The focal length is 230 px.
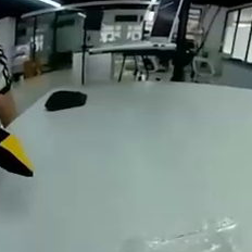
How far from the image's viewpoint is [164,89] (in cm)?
68.6

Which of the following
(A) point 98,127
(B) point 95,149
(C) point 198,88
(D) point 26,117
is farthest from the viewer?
(C) point 198,88

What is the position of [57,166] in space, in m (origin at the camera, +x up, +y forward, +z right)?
(-0.044, 0.274, -0.087)

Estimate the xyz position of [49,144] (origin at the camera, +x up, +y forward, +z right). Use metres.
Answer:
(-0.022, 0.338, -0.118)

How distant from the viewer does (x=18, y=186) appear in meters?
0.239

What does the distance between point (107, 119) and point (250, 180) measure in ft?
0.899

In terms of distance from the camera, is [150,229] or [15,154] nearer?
[150,229]

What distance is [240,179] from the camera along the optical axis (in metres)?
0.224

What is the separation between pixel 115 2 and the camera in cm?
470.0

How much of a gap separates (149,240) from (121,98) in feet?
1.489

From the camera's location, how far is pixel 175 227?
0.165 m

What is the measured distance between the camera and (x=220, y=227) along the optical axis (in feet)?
0.523

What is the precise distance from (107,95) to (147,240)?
49.1 centimetres

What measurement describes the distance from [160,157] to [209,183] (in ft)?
0.242

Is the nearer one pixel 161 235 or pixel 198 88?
pixel 161 235

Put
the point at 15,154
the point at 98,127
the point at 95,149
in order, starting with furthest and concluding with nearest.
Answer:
the point at 98,127 → the point at 95,149 → the point at 15,154

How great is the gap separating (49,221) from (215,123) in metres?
0.330

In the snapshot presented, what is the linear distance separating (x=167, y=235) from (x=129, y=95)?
483mm

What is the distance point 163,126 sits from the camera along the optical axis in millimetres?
381

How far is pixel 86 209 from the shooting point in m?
0.196

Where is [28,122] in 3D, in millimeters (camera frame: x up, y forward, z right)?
(20, 458, -208)

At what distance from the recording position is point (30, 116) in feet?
1.633

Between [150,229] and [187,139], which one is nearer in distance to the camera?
[150,229]
